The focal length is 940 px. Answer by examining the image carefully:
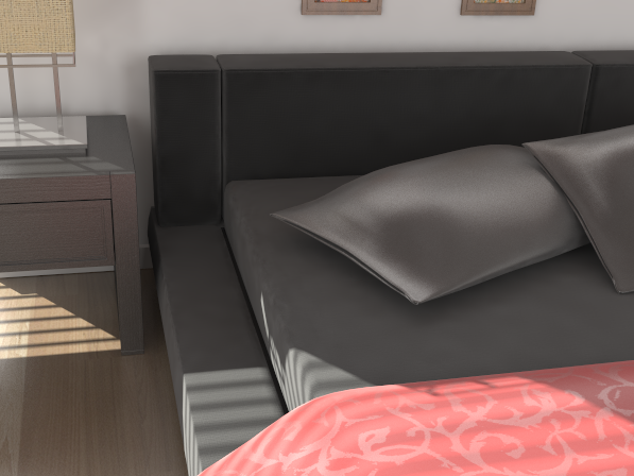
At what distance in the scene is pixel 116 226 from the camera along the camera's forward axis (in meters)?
1.95

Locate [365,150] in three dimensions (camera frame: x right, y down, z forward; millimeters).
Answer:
(118, -211, 2282)

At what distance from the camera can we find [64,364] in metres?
2.03

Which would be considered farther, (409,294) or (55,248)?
(55,248)

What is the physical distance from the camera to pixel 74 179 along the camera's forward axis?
1886 mm

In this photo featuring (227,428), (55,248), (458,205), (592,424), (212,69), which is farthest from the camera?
(212,69)

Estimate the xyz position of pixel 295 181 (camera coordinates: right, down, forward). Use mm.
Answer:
(-50, -133, 2225)

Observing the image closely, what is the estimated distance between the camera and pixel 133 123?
2322 millimetres

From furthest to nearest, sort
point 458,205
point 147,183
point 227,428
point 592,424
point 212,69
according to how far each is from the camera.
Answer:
point 147,183 → point 212,69 → point 458,205 → point 227,428 → point 592,424

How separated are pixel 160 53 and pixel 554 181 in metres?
0.98

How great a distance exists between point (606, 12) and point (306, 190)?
0.97 meters

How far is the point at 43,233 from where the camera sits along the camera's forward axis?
1924 mm

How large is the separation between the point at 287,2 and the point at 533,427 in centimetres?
134

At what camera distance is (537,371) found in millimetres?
1450

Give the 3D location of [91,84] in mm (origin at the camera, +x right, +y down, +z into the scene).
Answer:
(-532, -362, 2260)

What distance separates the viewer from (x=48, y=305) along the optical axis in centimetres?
227

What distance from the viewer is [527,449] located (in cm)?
126

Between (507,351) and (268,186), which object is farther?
(268,186)

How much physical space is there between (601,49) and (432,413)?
1.54 metres

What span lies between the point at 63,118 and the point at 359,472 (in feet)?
4.15

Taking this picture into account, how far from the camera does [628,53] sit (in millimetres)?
2412

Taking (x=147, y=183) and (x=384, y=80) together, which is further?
(x=147, y=183)

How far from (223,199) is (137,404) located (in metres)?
0.58
